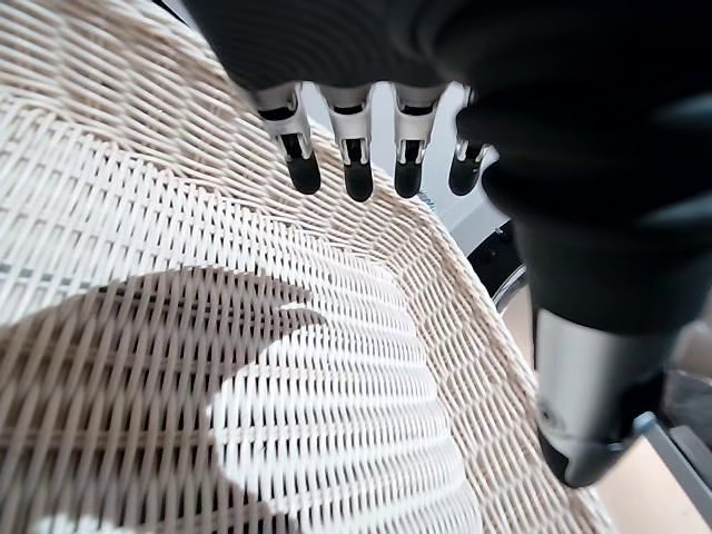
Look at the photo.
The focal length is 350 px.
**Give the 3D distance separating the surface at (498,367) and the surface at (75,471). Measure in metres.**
0.227 m

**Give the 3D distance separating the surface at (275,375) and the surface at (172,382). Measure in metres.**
0.046 m

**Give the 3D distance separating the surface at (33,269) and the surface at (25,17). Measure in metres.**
0.109 m

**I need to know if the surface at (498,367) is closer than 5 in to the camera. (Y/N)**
N

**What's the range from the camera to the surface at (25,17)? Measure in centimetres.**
13.7 cm

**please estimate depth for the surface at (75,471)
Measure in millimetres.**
99 mm

